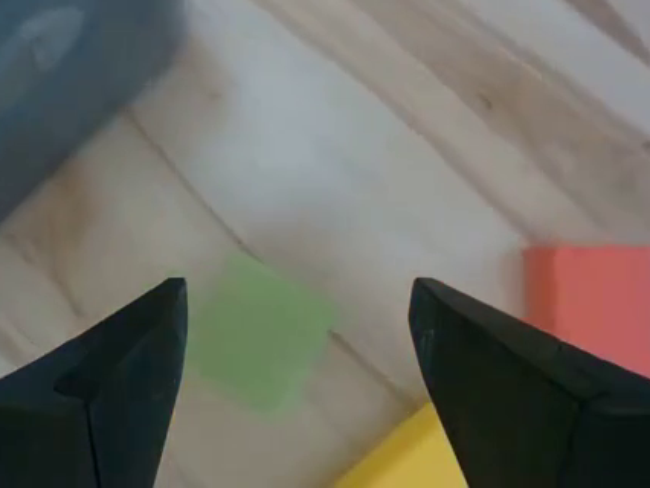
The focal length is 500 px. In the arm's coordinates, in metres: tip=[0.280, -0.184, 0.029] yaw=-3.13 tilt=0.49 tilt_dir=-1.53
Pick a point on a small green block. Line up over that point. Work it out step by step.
Small green block: pixel (258, 333)
Going straight down, the gripper lands at: (293, 294)
Error right in the picture ≈ -0.010 m
Error up in the picture ≈ -0.011 m
Picture right, in the arm's axes = (cos(yaw), sin(yaw)) = (cos(-3.13), sin(-3.13)) = (-1.000, -0.012)
Picture up, in the arm's axes = (-sin(yaw), cos(yaw)) = (0.012, -1.000)
Move = error right × picture right + error up × picture up = -0.010 × (-1.000, -0.012) + (-0.011) × (0.012, -1.000) = (0.010, 0.011) m
New position = tip + move = (0.280, -0.184) + (0.010, 0.011) = (0.290, -0.173) m
Length of the move = √(0.010² + 0.011²) = 0.015 m
Lined up before moving (within 0.02 m)? 0.015 < 0.02, so yes
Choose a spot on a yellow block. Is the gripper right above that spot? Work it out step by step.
Yellow block: pixel (420, 453)
Going straight down, the gripper lands at: (293, 294)
Error right in the picture ≈ 0.033 m
Error up in the picture ≈ -0.041 m
Picture right, in the arm's axes = (cos(yaw), sin(yaw)) = (cos(-3.13), sin(-3.13)) = (-1.000, -0.012)
Picture up, in the arm's axes = (-sin(yaw), cos(yaw)) = (0.012, -1.000)
Move = error right × picture right + error up × picture up = 0.033 × (-1.000, -0.012) + (-0.041) × (0.012, -1.000) = (-0.033, 0.041) m
New position = tip + move = (0.280, -0.184) + (-0.033, 0.041) = (0.247, -0.143) m
Length of the move = √((-0.033)² + 0.041²) = 0.053 m
Lined up (within 0.02 m)? 0.053 ≥ 0.02, so no
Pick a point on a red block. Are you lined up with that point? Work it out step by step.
Red block: pixel (594, 307)
Going straight down, the gripper lands at: (293, 294)
Error right in the picture ≈ 0.081 m
Error up in the picture ≈ -0.003 m
Picture right, in the arm's axes = (cos(yaw), sin(yaw)) = (cos(-3.13), sin(-3.13)) = (-1.000, -0.012)
Picture up, in the arm's axes = (-sin(yaw), cos(yaw)) = (0.012, -1.000)
Move = error right × picture right + error up × picture up = 0.081 × (-1.000, -0.012) + (-0.003) × (0.012, -1.000) = (-0.081, 0.002) m
New position = tip + move = (0.280, -0.184) + (-0.081, 0.002) = (0.199, -0.182) m
Length of the move = √((-0.081)² + 0.002²) = 0.081 m
Lined up (within 0.02 m)? 0.081 ≥ 0.02, so no
